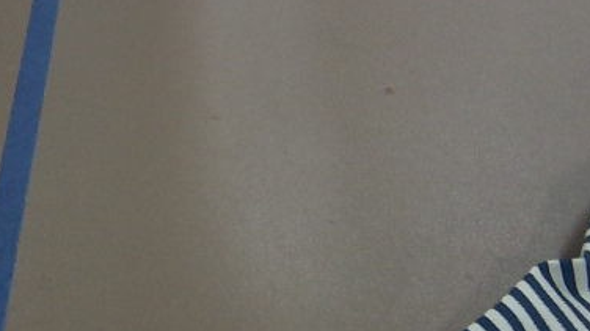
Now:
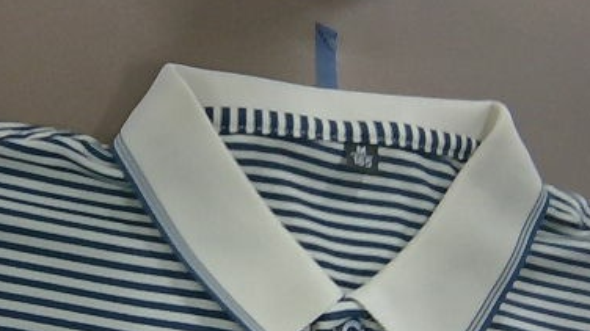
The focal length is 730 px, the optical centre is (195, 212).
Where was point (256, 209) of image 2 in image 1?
out of view
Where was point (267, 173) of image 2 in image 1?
out of view
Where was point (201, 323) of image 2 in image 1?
out of view
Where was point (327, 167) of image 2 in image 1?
out of view
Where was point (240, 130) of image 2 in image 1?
out of view
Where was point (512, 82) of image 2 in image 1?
out of view
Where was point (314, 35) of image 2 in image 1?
out of view
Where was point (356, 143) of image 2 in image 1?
out of view
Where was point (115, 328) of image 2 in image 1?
out of view
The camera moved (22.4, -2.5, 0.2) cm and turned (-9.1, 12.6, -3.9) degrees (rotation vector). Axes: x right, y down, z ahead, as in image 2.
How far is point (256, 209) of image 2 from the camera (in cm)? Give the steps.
Same point in image 1: out of view, so can't triangulate
Depth by eye ≈ 27.7 cm
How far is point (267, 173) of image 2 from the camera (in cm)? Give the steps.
Same point in image 1: out of view, so can't triangulate
Depth by eye ≈ 29.1 cm
